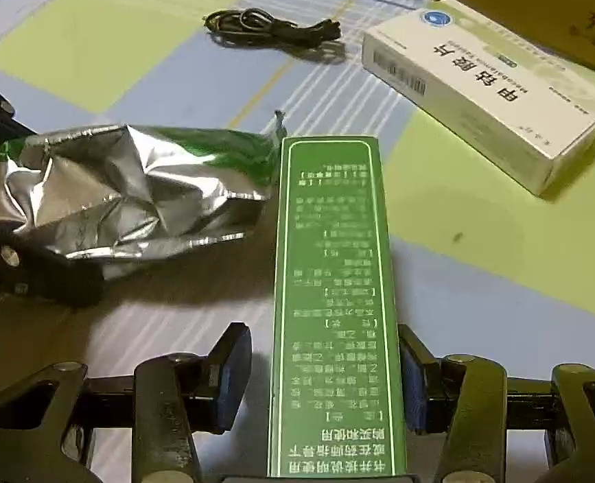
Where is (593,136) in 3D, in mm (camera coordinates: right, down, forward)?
(142, -49, 214)

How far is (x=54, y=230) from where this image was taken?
165 millimetres

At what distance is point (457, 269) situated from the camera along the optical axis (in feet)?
0.64

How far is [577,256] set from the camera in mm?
195

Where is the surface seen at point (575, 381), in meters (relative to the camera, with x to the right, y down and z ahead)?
(0.047, 0.024, 0.076)

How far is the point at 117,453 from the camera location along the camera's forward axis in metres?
0.15

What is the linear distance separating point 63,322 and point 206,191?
0.272ft

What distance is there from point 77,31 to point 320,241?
279 millimetres

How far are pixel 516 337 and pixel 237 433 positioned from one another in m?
0.11

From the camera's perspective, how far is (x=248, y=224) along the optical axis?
0.17m

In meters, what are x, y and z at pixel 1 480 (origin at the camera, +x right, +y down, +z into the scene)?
(-0.038, 0.031, 0.053)

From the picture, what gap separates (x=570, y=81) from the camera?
223 mm

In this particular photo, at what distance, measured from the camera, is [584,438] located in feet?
0.20

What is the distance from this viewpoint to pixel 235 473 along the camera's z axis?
153 mm

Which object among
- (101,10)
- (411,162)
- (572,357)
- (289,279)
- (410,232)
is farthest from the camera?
(101,10)

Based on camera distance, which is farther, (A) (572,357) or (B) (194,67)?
(B) (194,67)

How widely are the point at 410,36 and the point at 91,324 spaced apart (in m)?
0.20

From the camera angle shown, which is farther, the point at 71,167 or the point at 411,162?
the point at 411,162

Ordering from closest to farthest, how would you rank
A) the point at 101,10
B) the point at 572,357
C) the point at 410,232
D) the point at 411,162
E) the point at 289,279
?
the point at 289,279
the point at 572,357
the point at 410,232
the point at 411,162
the point at 101,10

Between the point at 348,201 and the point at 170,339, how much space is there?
9.2 cm

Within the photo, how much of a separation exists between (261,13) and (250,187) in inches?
6.38

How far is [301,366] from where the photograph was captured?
4.14 inches

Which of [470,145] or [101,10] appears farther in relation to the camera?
[101,10]
